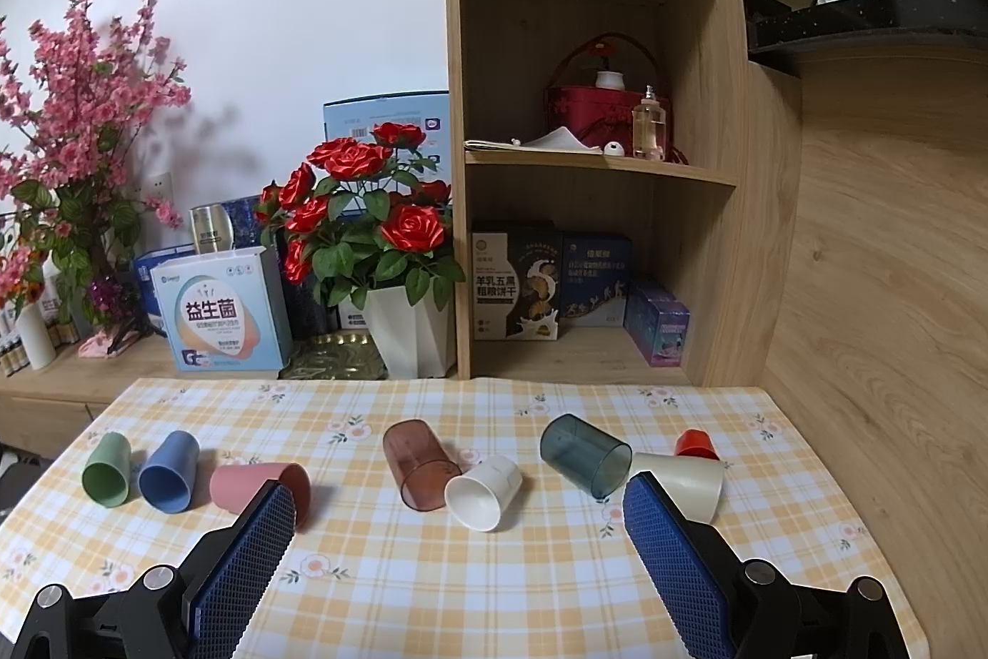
Q1. in this photo, which way does the small red cup at pixel (694, 442) have to slide to end up at the white cup at pixel (488, 487): right or left?
A1. left

Q2. Should the blue cup at pixel (166, 481) be slid right or left to be centred horizontally, assuming the camera doesn't move?
A2. right

Q3. To put the green cup at pixel (98, 491) where the small red cup at pixel (694, 442) is, should it go right or left in the photo?
A3. right

Q4. Is the white cup at pixel (488, 487) narrow enough for fingers limited to a 0.14 m opening? Reply YES or NO.
A4. YES

